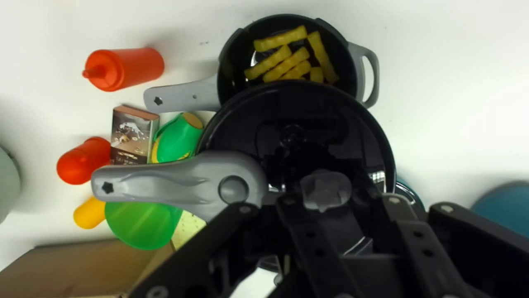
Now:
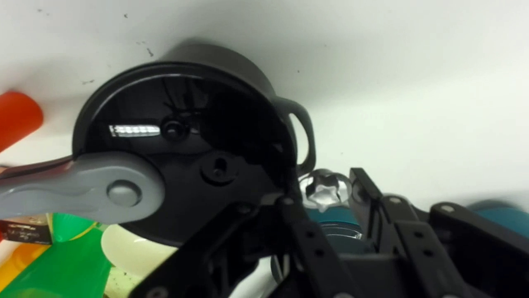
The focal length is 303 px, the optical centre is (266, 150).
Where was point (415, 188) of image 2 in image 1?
[452, 160]
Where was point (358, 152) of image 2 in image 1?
[403, 121]
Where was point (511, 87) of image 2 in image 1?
out of view
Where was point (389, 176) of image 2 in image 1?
[429, 146]
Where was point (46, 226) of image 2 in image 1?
[145, 156]
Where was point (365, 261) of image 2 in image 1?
on the gripper
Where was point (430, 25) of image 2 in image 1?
[470, 16]
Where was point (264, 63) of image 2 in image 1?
hidden
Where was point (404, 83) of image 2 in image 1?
[446, 62]
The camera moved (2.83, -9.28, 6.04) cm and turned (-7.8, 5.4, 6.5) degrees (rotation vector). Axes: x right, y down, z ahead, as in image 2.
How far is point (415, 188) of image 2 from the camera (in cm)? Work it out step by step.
Same point in image 1: (452, 160)
Lens distortion: small
With the camera's turn undone = (452, 160) rotated by (7.8, -5.4, -6.5) degrees = (414, 101)
Shift in y = 101 − 188 = -87 px
Pixels from centre = 101 − 150 = -49 px
Depth = (focal length × move down − pixels from centre × move ahead) / shift = (303 × (-9.28) − (-49) × 6.04) / (-87) = (-2811.84 − (-295.96)) / (-87) = -2515.88 / (-87) = 28.9 cm
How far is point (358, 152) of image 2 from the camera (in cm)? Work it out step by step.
Same point in image 1: (403, 121)
Lens distortion: small
With the camera's turn undone = (403, 121) rotated by (7.8, -5.4, -6.5) degrees = (367, 67)
Shift in y = 67 − 152 = -85 px
Pixels from centre = 67 − 150 = -83 px
Depth = (focal length × move down − pixels from centre × move ahead) / shift = (303 × (-9.28) − (-83) × 6.04) / (-85) = (-2811.84 − (-501.32)) / (-85) = -2310.52 / (-85) = 27.2 cm
